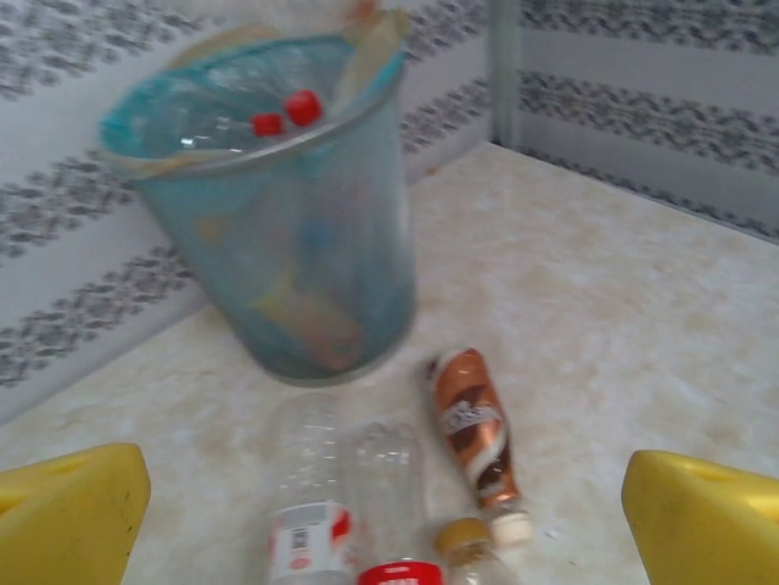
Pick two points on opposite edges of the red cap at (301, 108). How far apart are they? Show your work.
Physical size ≈ 3.0 cm
Edges: (289, 115), (319, 100)
Size in pixels = √((319 - 289)² + (115 - 100)²) = 34 px
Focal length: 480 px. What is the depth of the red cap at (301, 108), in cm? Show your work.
Distance from the camera = focal length · physical size / size in pixels = 480 · 3.0 / 34 = 42.4 cm
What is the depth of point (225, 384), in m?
0.545
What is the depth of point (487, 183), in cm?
74.5
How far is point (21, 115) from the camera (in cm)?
44.9
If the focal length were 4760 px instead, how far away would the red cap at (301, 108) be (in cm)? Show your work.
Distance from the camera = focal length · physical size / size in pixels = 4760 · 3.0 / 34 = 420.0 cm
